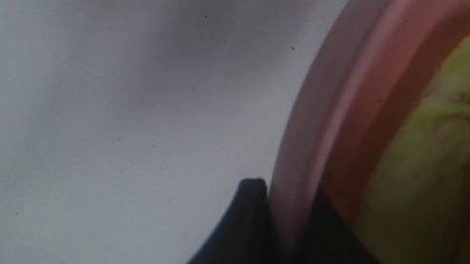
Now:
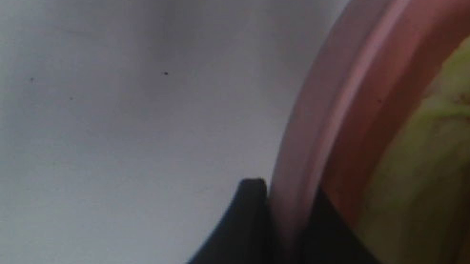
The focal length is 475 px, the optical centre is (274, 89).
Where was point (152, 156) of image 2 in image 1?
[265, 110]
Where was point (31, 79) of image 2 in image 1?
[212, 16]
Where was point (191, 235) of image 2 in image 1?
hidden
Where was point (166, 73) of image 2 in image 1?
[299, 48]
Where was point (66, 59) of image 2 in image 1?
[239, 10]
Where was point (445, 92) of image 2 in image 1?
moved
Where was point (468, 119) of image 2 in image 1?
moved
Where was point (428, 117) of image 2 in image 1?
moved
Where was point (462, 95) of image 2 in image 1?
moved
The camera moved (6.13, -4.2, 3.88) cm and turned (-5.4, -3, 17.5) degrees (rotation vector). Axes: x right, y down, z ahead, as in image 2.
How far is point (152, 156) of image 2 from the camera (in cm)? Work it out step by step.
In image 1: (265, 110)
Lens distortion: small
Corrected for the turn = (265, 110) rotated by (5.4, 3, -17.5) degrees = (289, 64)
Shift in x = 289 − 152 = 137 px
Pixels from centre = 289 − 274 = 15 px
Depth = (focal length × move right − pixels from centre × move ahead) / shift = (475 × 6.13 − 15 × 3.88) / 137 = (2911.75 − 58.2) / 137 = 2853.55 / 137 = 20.8 cm
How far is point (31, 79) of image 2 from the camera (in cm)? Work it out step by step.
In image 1: (212, 16)
Lens distortion: small
Corrected for the turn = (212, 16) rotated by (5.4, 3, -17.5) degrees = (210, -11)
Shift in x = 210 − 31 = 179 px
Pixels from centre = 210 − 274 = -64 px
Depth = (focal length × move right − pixels from centre × move ahead) / shift = (475 × 6.13 − (-64) × 3.88) / 179 = (2911.75 − (-248.32)) / 179 = 3160.07 / 179 = 17.7 cm
